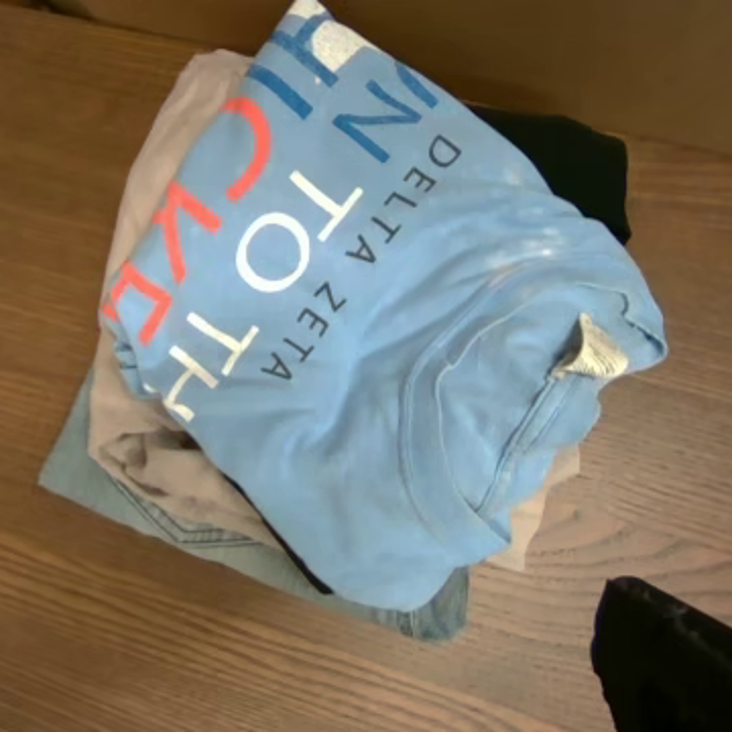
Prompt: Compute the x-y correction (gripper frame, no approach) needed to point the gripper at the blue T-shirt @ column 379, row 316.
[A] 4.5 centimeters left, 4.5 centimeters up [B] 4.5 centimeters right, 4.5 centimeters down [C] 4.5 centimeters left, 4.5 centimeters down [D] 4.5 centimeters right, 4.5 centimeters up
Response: B

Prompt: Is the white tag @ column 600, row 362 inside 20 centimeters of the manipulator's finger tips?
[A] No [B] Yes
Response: A

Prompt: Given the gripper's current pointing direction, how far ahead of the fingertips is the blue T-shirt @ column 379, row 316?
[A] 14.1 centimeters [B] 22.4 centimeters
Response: B

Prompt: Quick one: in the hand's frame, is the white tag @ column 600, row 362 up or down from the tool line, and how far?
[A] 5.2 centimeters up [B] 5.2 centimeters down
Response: B

